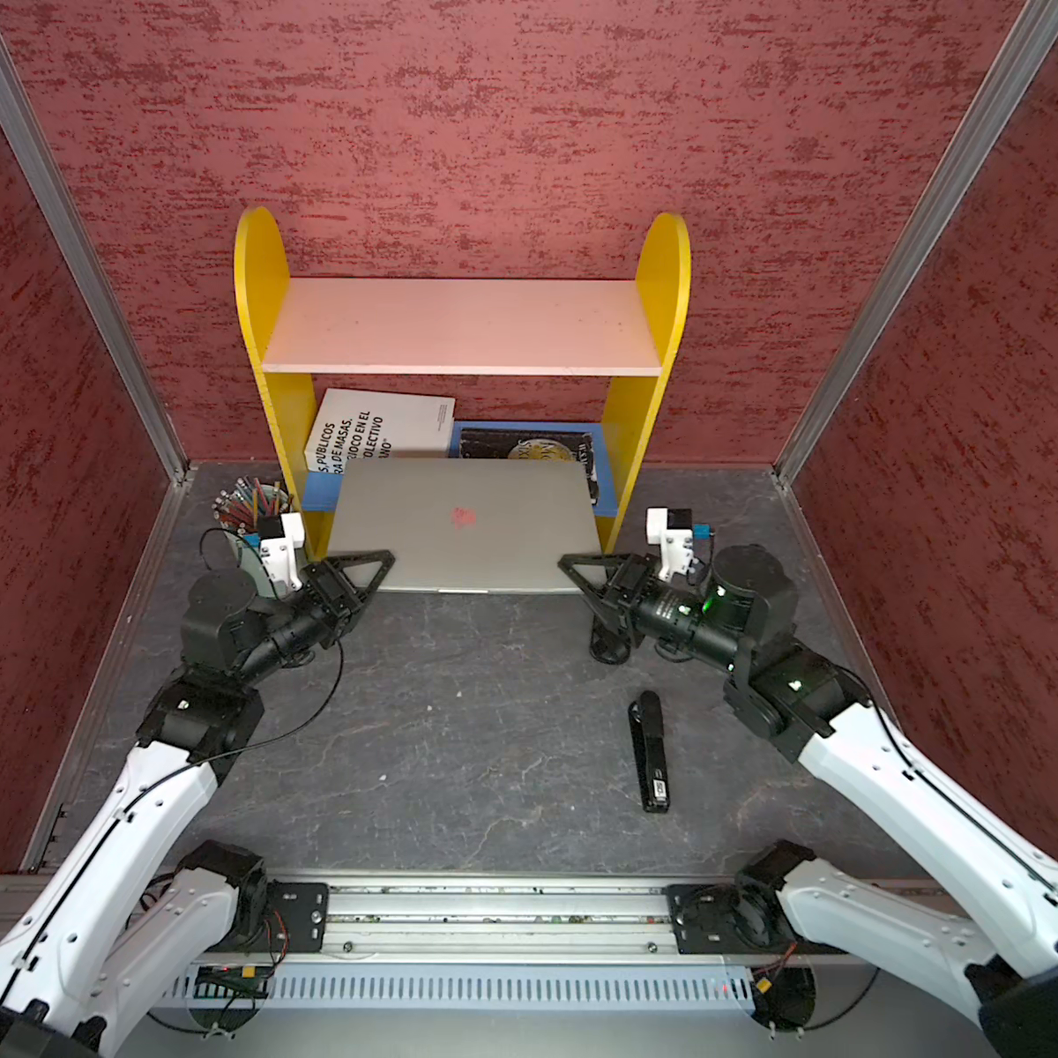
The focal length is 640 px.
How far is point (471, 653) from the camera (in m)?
0.984
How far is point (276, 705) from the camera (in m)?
0.924
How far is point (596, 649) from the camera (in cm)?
96.3
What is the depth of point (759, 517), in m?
1.175
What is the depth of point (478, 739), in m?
0.901
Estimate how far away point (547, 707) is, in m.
0.925
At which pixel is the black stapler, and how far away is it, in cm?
(655, 790), 82.1 cm
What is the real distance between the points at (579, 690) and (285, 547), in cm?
51.3
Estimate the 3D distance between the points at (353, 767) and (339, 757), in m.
0.025
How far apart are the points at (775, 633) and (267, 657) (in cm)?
45.6
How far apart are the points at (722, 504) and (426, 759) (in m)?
0.713
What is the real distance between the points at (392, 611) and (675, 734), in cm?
45.7
